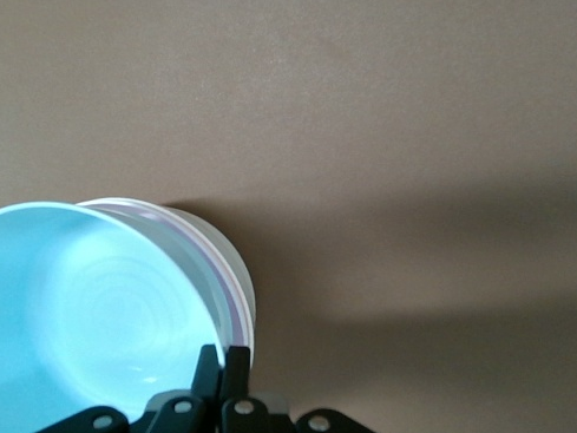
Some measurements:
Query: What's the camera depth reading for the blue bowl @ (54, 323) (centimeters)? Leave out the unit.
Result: 19.8
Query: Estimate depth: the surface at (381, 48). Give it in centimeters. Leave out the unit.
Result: 20.6
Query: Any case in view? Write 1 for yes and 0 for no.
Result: 0
